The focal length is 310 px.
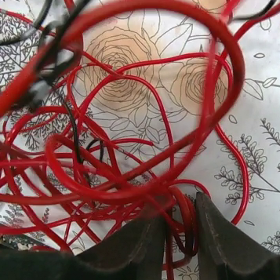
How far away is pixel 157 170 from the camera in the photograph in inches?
6.03

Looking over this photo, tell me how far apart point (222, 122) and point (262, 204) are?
44mm

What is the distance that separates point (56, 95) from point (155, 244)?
0.096m

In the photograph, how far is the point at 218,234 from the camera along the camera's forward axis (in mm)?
89

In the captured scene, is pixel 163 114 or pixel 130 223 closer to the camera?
pixel 130 223

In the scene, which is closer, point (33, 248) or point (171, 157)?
point (171, 157)

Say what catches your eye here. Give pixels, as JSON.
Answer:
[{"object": "cables", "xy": [113, 151]}]

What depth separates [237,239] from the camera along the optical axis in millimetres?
85

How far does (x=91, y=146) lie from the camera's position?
162 millimetres

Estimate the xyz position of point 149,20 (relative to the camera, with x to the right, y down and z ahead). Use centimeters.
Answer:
(0.5, -5.4, 14.6)

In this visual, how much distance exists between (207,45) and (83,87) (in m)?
0.064

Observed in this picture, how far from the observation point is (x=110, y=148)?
0.525ft

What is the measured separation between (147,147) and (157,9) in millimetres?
63

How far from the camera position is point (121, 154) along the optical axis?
0.159 m

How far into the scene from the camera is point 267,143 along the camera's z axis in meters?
0.134

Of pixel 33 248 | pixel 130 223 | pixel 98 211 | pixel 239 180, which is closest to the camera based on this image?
pixel 130 223

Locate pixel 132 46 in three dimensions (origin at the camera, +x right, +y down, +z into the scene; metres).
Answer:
(-0.003, -0.044, 0.150)

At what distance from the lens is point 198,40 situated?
5.48 inches
